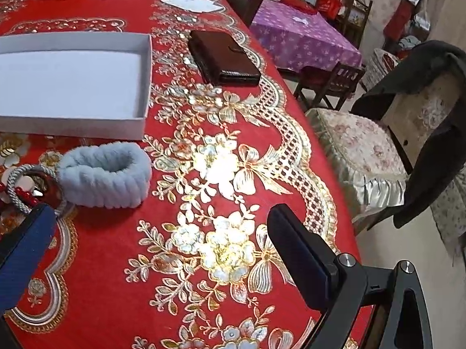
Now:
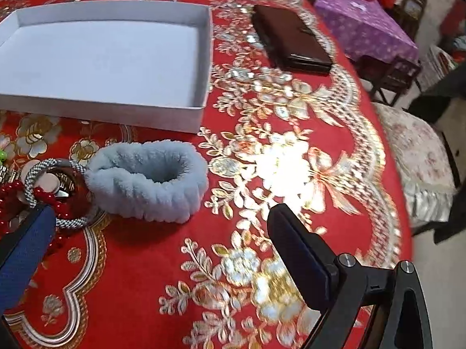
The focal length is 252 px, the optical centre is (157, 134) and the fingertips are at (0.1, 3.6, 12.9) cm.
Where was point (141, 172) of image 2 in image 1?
[100, 167]
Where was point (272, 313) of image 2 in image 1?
[222, 275]
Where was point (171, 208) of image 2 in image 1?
[126, 196]
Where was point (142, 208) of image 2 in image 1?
[103, 197]
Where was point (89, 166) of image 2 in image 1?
[60, 165]
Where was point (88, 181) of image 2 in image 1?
[59, 177]
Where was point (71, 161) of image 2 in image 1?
[42, 166]
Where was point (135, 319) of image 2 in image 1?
[107, 290]
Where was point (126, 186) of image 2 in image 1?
[90, 178]
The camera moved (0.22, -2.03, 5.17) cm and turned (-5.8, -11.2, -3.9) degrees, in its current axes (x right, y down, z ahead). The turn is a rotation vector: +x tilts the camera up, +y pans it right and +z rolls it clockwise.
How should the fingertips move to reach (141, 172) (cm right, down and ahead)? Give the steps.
Same point in image 1: (100, 167)
Lens distortion: small
With the camera's turn undone = (100, 167) rotated by (5.8, 11.2, 3.9) degrees = (149, 139)
Parallax in y = 139 − 172 = -33 px
Pixels from centre = 139 − 134 = 5 px
Depth = (focal length × move down − pixels from centre × move ahead) / parallax = (252 × (-2.03) − 5 × 5.17) / (-33) = (-511.56 − 25.85) / (-33) = -537.41 / (-33) = 16.3 cm
Right of the camera = (x − centre x) × depth / focal length = (141 − 157) × 16.3 / 252 = -1.0 cm
Down from the camera = (y − centre y) × depth / focal length = (172 − 134) × 16.3 / 252 = 2.5 cm
From the fingertips = (right, down, depth) − fingertips = (-1.0, 2.5, 16.3) − (0.1, 3.6, 12.9) = (-1.1, -1.1, 3.4) cm
Between the fingers? no
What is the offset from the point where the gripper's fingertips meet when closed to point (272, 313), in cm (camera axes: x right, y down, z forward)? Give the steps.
Same point in image 1: (222, 275)
Lens distortion: too large to triangulate
Depth ≈ 13.0 cm
Right of the camera ≈ 8.1 cm
Down from the camera ≈ 12.6 cm
From the fingertips = (right, down, depth) − fingertips = (8.1, 12.6, 13.0) − (0.1, 3.6, 12.9) = (8.0, 9.0, 0.1) cm
Between the fingers? no
